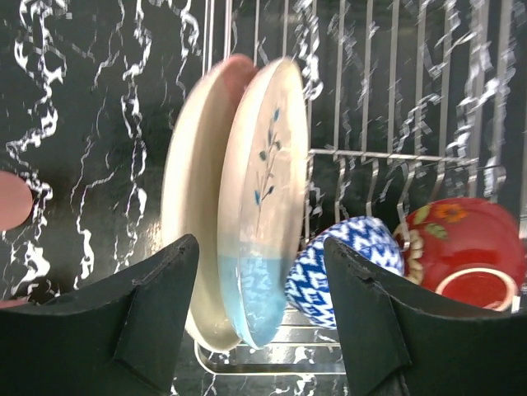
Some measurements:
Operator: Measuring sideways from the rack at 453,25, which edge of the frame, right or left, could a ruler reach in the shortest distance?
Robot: right
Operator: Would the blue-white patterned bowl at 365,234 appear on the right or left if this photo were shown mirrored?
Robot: left
